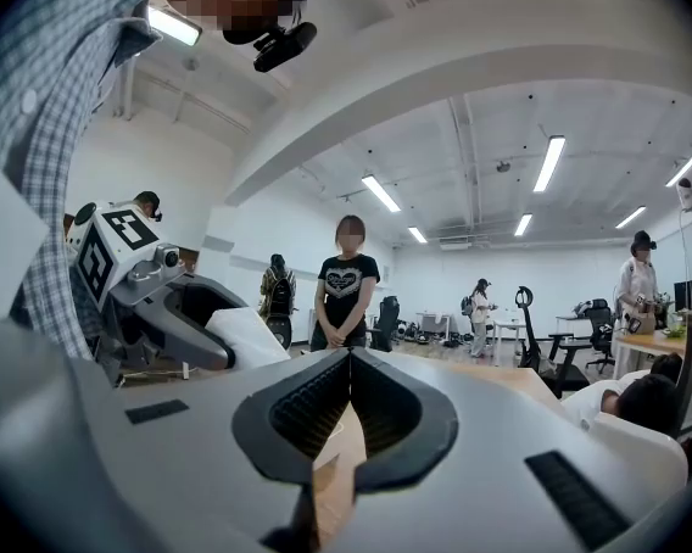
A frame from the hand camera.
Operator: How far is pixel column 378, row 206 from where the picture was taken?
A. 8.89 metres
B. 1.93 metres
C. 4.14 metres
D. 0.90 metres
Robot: C
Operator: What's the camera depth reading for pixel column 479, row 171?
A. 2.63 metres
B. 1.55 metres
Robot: A
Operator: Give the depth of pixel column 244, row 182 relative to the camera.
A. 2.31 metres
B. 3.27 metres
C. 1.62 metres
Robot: C
